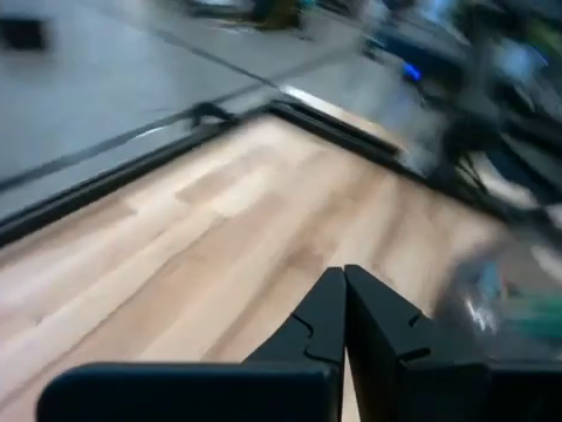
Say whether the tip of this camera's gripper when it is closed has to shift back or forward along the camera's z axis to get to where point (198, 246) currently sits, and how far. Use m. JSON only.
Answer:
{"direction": "forward", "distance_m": 0.343}

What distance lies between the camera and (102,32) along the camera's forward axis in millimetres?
3400

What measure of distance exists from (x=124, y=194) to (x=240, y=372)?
50.0 cm

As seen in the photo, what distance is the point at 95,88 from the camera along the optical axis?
8.477 ft

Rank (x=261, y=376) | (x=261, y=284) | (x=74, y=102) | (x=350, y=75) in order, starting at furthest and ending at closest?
(x=350, y=75), (x=74, y=102), (x=261, y=284), (x=261, y=376)

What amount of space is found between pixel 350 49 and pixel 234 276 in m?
4.919

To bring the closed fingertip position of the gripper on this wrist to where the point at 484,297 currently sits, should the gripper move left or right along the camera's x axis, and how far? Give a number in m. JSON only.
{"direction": "right", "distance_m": 0.246}

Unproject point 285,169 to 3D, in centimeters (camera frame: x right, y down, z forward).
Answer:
(0.8, -6.8, 62.9)

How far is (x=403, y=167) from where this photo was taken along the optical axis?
699 mm

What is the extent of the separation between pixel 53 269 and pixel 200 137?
309 millimetres

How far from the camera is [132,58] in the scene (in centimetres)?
309.8

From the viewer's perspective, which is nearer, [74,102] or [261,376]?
[261,376]

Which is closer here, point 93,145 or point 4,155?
point 4,155

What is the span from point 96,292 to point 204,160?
0.278 m

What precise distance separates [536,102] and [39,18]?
330.2 cm

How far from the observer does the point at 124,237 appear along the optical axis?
438mm

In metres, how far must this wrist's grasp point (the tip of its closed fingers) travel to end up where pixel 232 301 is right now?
0.309

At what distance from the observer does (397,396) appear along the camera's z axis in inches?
2.31

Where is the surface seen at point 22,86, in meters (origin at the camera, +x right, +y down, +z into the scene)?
(-1.570, -0.761, 2.416)

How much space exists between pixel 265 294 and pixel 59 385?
1.273 feet

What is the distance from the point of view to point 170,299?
38.7cm

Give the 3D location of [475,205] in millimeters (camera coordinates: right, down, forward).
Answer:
(354, -10, 663)

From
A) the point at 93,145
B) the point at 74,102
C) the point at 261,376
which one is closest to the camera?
the point at 261,376

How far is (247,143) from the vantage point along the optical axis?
66.6 centimetres

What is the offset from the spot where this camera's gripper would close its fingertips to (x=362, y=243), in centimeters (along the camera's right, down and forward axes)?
(9.6, 2.5, 41.7)

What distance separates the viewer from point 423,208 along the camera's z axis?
2.070ft
